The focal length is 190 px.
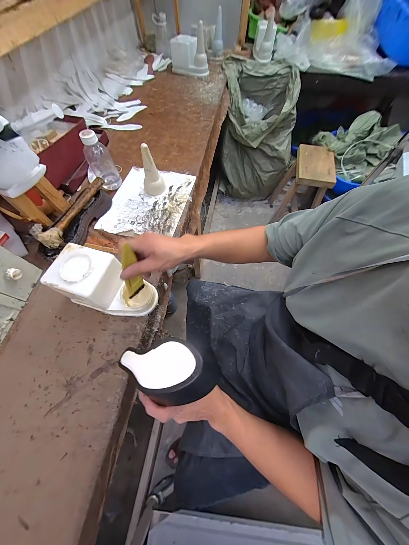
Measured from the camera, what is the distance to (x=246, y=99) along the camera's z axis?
1.093m

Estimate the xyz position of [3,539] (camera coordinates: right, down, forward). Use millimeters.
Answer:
(-304, 404, 283)

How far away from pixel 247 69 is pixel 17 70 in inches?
40.31

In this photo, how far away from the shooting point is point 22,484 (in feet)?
1.026

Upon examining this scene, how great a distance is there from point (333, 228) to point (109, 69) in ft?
4.372

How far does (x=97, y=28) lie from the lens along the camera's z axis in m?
0.893

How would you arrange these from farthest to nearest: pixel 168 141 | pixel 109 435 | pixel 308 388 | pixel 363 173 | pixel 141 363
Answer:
1. pixel 363 173
2. pixel 168 141
3. pixel 109 435
4. pixel 141 363
5. pixel 308 388

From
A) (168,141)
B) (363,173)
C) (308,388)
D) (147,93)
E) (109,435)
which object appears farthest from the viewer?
(363,173)

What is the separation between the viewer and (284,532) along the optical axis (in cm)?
63.3

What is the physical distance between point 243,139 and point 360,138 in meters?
0.665

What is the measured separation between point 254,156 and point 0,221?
125.4cm

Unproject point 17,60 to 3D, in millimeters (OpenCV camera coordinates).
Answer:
(-602, -683, 604)

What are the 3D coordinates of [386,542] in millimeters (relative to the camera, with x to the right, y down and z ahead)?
(177, 262, 182)

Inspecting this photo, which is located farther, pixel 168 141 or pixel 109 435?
pixel 168 141

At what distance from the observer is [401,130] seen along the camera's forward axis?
3.536 ft

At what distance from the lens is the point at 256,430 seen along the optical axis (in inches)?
12.25

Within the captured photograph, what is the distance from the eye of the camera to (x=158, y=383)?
24.6 centimetres

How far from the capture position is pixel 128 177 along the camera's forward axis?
0.638m

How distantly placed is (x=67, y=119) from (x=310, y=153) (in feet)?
3.784

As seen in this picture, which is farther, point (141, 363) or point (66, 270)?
point (66, 270)

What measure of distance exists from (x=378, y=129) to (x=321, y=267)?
1396 millimetres

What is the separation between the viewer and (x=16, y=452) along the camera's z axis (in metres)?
0.331

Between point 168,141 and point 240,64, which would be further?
point 240,64
